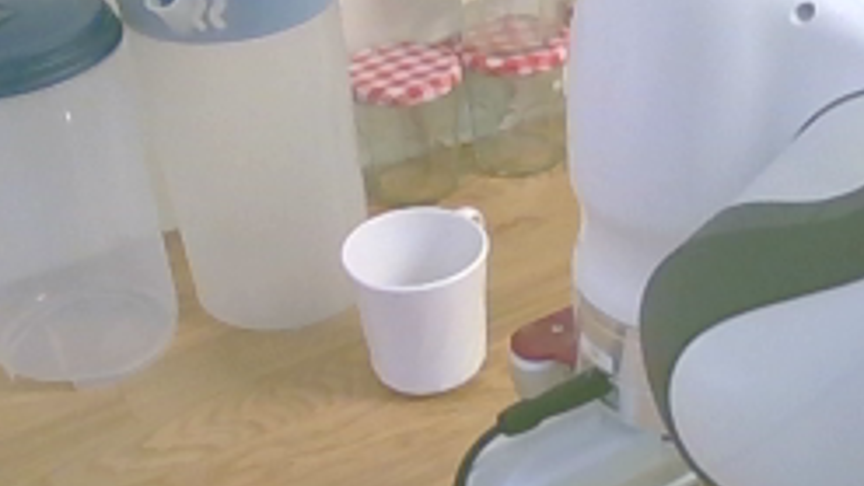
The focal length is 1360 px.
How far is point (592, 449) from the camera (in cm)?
49.7
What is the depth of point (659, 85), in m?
0.42
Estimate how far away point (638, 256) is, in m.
0.46
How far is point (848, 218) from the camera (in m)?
0.33
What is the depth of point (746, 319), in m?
0.34
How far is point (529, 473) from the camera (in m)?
0.49
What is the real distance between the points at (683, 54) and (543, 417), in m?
0.15
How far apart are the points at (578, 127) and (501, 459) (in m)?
0.12
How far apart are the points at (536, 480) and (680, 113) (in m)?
0.14
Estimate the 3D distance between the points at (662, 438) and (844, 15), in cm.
17.9
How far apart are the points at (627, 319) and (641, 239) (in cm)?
3.4
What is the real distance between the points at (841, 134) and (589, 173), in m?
0.10
